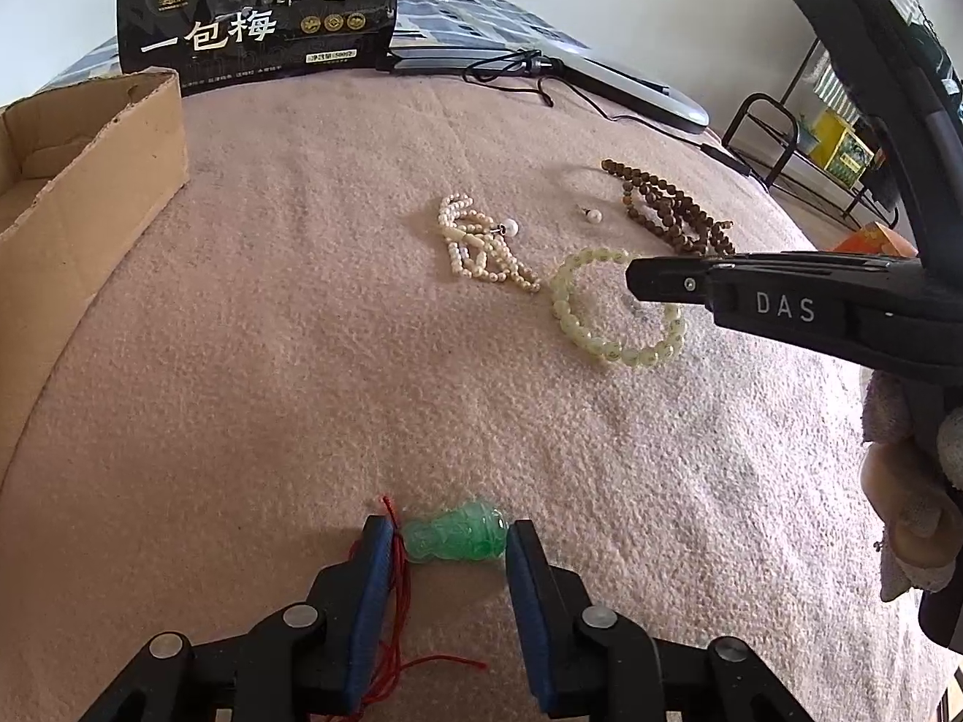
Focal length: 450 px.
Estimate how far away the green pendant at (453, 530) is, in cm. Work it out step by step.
Real size: about 1.4 cm
Edges: (453, 510), (455, 559)
Size in the image = sqrt((455 - 453)^2 + (559 - 510)^2) = 49 px
Depth = focal length * real size / size in the image = 450 * 1.4 / 49 = 12.9 cm
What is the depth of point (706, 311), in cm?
20.9
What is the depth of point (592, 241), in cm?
21.6
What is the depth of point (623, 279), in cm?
20.4
